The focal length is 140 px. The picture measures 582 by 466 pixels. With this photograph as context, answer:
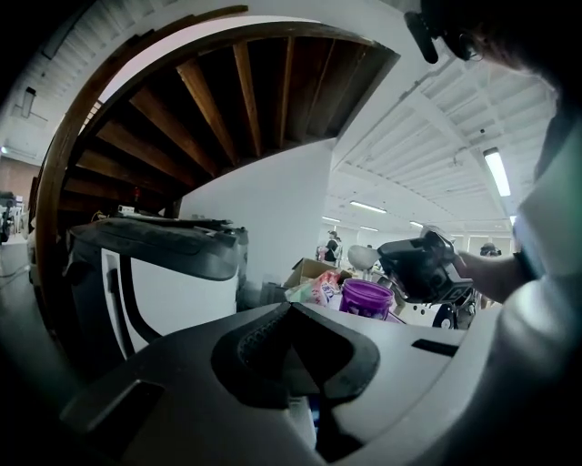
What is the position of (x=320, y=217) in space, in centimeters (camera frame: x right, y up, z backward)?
(37.3, 20.3, -164.8)

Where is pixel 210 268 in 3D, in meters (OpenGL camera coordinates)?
(-0.215, -0.093, -0.336)

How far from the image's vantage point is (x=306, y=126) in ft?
3.960

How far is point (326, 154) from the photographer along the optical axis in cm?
159.3

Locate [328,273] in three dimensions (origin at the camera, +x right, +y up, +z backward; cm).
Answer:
(16.3, -16.4, -55.6)

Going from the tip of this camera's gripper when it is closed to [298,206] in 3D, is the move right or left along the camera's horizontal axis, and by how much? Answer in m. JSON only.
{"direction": "right", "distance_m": 0.094}

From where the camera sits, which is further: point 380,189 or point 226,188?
point 380,189

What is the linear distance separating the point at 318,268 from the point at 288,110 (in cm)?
148.9

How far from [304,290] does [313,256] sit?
121.1 cm

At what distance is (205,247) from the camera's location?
35.8cm

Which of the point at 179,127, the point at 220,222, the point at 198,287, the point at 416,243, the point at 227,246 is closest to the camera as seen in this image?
the point at 416,243

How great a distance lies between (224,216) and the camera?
146.8 centimetres

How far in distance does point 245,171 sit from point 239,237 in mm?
856

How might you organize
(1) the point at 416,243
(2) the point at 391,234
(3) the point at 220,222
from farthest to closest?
1. (2) the point at 391,234
2. (3) the point at 220,222
3. (1) the point at 416,243

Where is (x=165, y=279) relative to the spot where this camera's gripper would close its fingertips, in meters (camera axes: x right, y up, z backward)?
(-0.307, -0.056, -0.146)

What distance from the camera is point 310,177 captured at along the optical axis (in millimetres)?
1583

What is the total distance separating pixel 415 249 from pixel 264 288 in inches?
44.71

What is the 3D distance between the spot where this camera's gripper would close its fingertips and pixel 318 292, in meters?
0.421

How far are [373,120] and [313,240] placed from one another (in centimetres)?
147.2

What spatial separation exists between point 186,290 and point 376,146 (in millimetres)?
2465

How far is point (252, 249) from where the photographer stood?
1.540m

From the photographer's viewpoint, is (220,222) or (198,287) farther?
(220,222)

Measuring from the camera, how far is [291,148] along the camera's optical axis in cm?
148.5

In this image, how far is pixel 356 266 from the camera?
7.98 inches

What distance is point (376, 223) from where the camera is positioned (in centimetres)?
443.9

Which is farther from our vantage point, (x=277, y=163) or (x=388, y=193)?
(x=388, y=193)

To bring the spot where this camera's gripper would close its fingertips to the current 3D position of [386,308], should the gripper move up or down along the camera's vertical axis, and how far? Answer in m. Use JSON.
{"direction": "down", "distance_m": 0.161}
